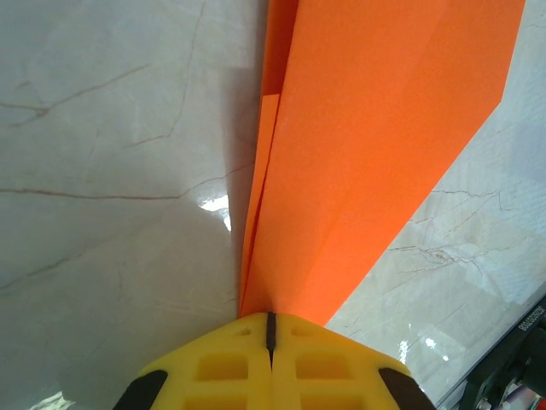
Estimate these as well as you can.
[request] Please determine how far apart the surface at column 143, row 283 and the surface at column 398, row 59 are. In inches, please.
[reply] 3.1
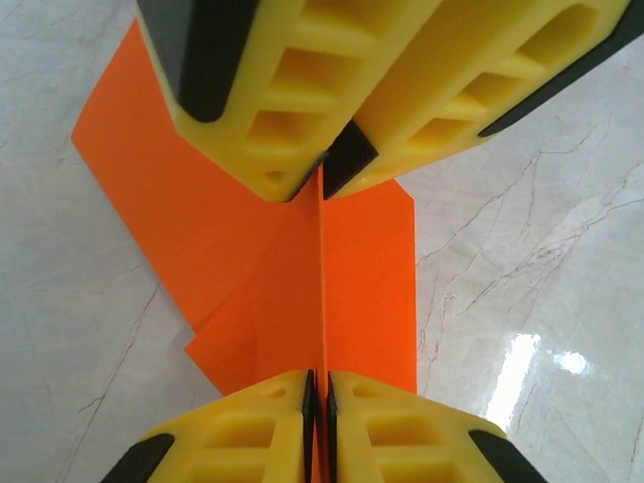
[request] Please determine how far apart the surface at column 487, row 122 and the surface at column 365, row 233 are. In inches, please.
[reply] 3.2
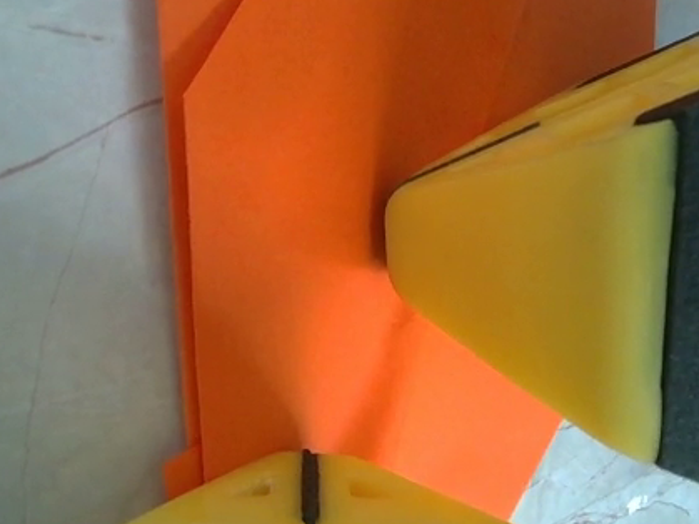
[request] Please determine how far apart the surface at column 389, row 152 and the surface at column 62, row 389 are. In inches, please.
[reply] 2.0
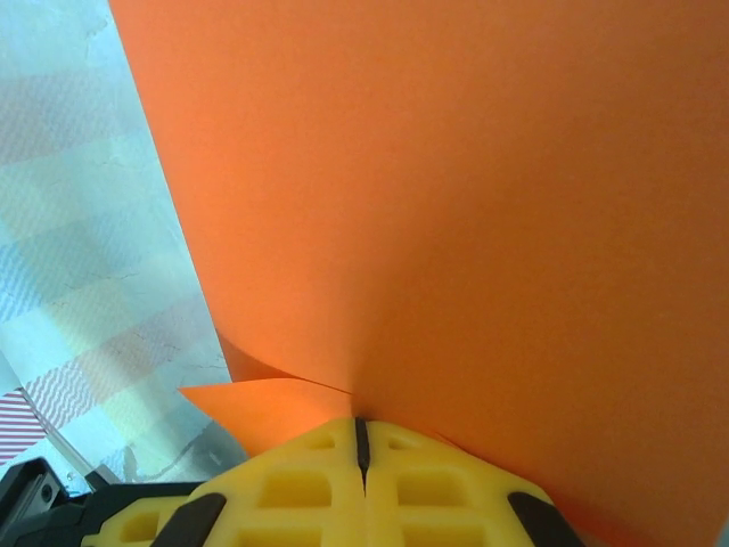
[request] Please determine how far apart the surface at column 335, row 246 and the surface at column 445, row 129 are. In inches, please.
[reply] 1.1
